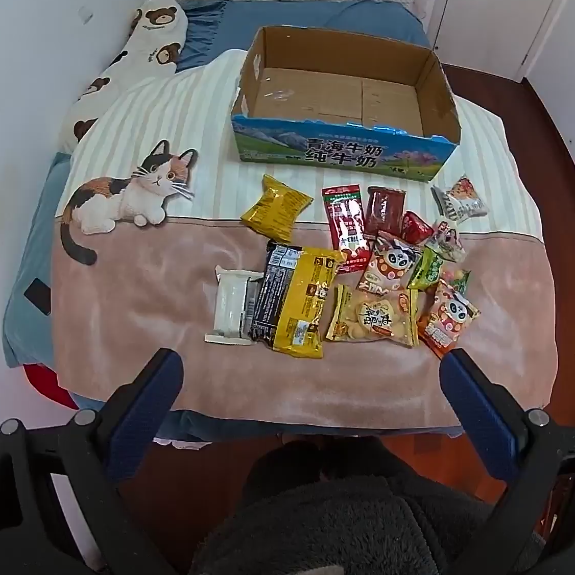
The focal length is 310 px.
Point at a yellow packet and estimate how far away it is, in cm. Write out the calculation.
Position in the image: (271, 216)
Edge pixels: (263, 234), (288, 186)
Span in pixels = √((288 - 263)² + (234 - 186)²) = 54 px
Actual span ≈ 8.7 cm
Distance from the camera = focal length · actual span / span in pixels = 310 · 8.7 / 54 = 49.9 cm
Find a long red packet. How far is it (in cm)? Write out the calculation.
Position in the image: (342, 200)
Edge pixels: (340, 186), (355, 271)
Span in pixels = √((355 - 340)² + (271 - 186)²) = 86 px
Actual span ≈ 14.6 cm
Distance from the camera = focal length · actual span / span in pixels = 310 · 14.6 / 86 = 52.6 cm
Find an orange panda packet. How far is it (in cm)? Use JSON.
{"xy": [450, 315], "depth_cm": 43.6}
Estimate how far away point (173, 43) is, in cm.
121.8
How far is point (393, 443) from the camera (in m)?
1.078
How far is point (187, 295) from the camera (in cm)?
48.9
